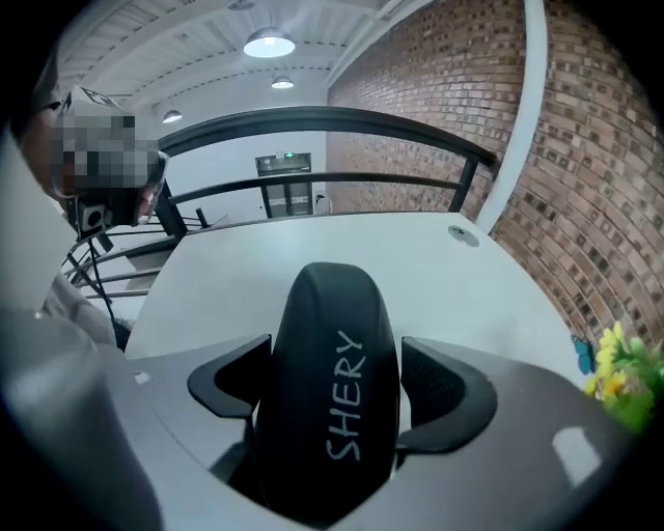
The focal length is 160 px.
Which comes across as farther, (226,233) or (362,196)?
(362,196)

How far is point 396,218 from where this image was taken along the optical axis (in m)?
0.293

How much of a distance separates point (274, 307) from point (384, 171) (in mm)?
2021

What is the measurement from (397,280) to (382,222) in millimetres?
135

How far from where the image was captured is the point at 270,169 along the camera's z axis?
3.983 m

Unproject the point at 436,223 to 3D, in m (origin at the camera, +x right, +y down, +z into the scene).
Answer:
(0.214, -0.078, 0.286)

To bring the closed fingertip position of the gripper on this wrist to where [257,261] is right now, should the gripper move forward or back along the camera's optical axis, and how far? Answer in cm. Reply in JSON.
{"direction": "forward", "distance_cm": 10.2}

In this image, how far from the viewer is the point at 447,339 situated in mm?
129

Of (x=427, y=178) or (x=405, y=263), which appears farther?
(x=427, y=178)

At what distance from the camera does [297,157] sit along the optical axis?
4.171 meters

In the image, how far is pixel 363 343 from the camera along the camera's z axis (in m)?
0.084

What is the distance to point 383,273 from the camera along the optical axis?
195 millimetres

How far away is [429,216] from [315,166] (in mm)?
5266

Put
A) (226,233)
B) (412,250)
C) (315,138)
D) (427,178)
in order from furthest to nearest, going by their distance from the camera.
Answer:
(315,138)
(427,178)
(226,233)
(412,250)

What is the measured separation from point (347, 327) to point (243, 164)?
4.322 m

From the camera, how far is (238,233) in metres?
0.256

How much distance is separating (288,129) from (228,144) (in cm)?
369.2

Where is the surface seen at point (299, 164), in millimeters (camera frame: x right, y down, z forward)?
(-1054, -3012, 4352)

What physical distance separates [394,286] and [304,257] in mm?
125

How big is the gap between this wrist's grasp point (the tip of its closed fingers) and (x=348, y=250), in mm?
141

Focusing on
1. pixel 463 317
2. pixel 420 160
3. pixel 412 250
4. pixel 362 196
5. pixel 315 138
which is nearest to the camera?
pixel 463 317

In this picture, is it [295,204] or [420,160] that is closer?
[420,160]

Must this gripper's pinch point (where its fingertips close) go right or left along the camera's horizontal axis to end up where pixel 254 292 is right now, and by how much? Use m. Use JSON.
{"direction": "left", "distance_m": 0.087}

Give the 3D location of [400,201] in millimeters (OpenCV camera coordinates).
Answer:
(710, -622, 1503)

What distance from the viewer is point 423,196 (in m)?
1.172

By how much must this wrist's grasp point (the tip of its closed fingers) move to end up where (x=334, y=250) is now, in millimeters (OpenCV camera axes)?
(9, -68, 119)

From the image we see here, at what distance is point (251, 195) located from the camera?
319.3 centimetres
